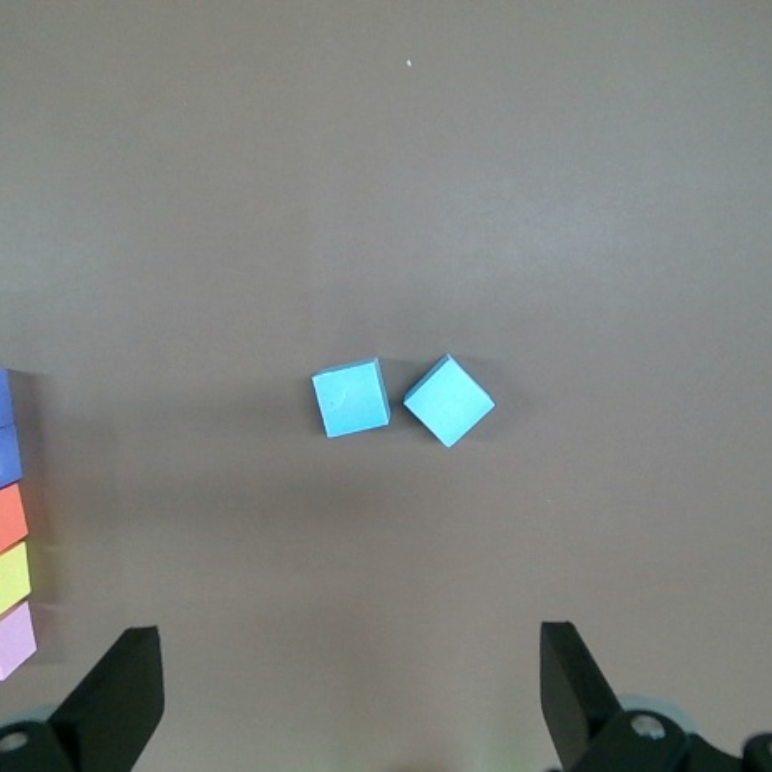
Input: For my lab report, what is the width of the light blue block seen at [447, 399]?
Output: 6.0 centimeters
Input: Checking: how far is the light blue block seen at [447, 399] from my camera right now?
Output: 60.0 centimeters
